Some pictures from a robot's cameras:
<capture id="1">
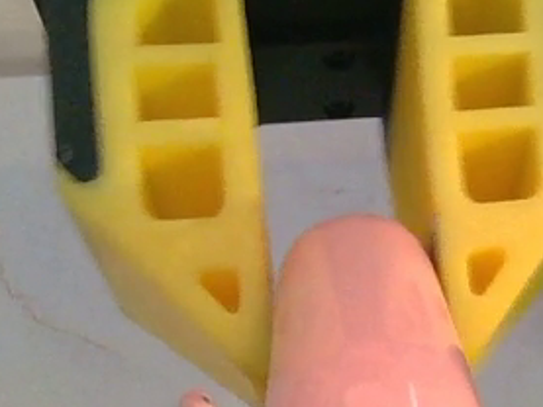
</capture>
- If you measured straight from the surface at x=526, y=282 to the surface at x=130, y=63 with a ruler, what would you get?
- Best guess: 60 mm.
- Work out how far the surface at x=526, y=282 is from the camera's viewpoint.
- Depth: 98 mm.
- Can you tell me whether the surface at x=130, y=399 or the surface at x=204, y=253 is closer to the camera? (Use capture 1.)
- That's the surface at x=204, y=253.
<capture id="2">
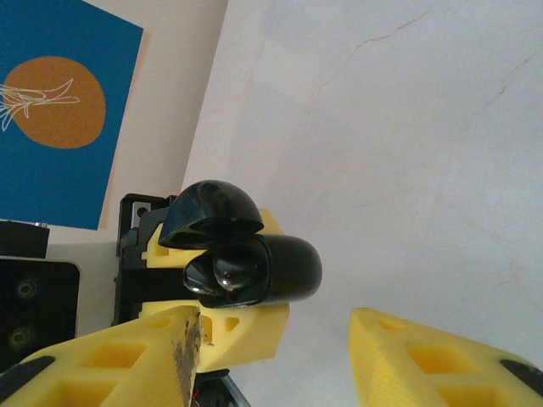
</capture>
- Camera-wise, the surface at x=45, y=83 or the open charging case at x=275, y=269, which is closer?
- The open charging case at x=275, y=269 is nearer the lens.
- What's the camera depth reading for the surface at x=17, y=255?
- The depth is 135 mm.
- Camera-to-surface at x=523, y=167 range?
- It's roughly 202 mm from the lens.
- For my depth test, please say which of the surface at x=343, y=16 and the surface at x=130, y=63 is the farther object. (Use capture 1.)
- The surface at x=343, y=16 is further.
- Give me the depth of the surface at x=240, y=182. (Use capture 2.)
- That's 486 mm.
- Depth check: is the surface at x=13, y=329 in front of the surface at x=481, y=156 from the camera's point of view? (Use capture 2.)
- Yes
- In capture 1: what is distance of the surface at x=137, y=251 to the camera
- It's 100 mm away.
